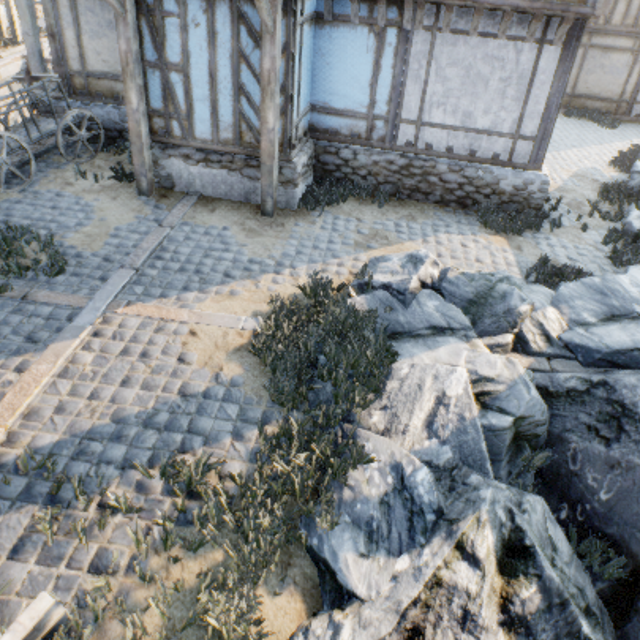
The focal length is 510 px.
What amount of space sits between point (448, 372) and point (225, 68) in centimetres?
666

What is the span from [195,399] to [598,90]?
19.0 metres

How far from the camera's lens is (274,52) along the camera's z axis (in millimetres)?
7906

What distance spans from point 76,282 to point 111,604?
482 centimetres

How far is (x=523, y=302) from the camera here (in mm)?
7236

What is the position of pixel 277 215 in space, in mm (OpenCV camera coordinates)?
(-835, -2111, 9886)

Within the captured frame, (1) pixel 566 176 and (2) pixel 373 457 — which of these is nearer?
(2) pixel 373 457

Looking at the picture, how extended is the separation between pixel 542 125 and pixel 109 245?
27.7 feet

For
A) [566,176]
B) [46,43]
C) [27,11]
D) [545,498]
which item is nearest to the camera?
[545,498]

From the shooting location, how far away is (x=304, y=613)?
440cm

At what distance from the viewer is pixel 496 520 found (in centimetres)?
475

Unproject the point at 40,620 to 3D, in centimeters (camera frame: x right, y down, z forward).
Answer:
(-140, 148, 279)

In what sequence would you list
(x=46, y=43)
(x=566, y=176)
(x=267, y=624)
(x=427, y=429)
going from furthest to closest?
(x=46, y=43) → (x=566, y=176) → (x=427, y=429) → (x=267, y=624)

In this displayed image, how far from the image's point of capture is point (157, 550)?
4727 mm

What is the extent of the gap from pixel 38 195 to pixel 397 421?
27.5 ft

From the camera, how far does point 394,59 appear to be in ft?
30.9

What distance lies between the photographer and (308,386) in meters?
6.24

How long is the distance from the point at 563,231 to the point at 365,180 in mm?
4278

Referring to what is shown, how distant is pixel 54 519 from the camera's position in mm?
4893

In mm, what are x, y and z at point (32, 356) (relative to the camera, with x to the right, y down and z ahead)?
(-3540, 405, 6456)

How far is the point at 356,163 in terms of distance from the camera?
1066cm

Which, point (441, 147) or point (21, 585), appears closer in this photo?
point (21, 585)

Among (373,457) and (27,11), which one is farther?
(27,11)
